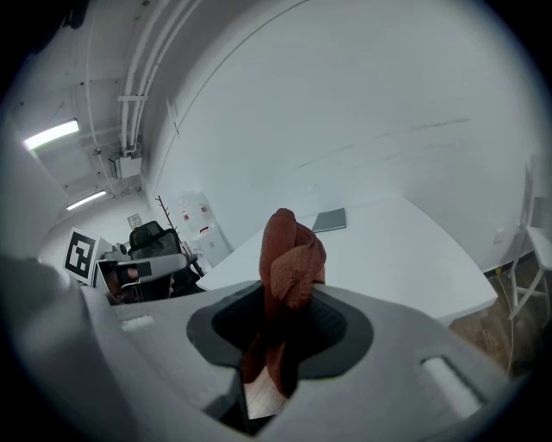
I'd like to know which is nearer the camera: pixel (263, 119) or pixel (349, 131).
pixel (349, 131)
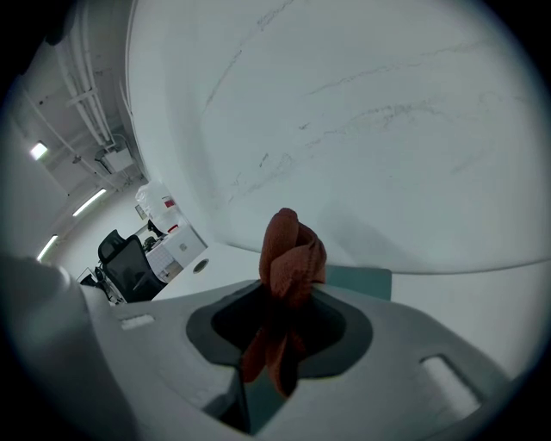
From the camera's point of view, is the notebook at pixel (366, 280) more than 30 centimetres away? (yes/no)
no
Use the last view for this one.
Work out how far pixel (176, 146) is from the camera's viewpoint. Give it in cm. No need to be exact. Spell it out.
thirty-two centimetres
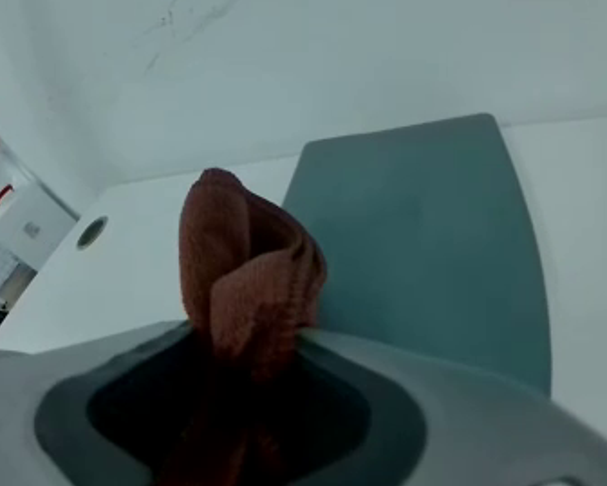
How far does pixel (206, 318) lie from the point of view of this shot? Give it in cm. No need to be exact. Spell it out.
ten centimetres
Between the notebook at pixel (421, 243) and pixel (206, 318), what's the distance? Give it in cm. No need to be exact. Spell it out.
twelve centimetres
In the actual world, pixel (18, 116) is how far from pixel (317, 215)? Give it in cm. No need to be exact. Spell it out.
eighty centimetres
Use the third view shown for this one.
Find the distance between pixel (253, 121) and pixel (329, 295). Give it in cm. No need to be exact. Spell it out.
nineteen centimetres
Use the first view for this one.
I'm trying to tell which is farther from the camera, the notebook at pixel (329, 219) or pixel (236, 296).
the notebook at pixel (329, 219)
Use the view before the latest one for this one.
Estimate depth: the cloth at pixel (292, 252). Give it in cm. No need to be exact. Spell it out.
ten centimetres
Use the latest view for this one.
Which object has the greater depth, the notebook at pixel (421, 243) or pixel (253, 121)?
pixel (253, 121)
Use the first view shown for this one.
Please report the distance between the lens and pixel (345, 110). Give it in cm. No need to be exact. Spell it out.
fifty centimetres
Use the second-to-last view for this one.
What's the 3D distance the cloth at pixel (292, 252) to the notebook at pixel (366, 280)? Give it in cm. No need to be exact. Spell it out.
eleven centimetres
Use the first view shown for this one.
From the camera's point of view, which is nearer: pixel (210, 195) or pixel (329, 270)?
pixel (329, 270)
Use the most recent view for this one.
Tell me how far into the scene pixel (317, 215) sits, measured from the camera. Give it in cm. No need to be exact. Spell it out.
nineteen centimetres
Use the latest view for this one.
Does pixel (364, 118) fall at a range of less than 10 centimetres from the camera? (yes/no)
no
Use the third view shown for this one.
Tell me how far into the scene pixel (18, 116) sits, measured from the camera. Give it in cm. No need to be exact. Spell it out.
forty centimetres
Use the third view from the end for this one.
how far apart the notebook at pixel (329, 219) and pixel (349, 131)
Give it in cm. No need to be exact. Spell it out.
forty-seven centimetres
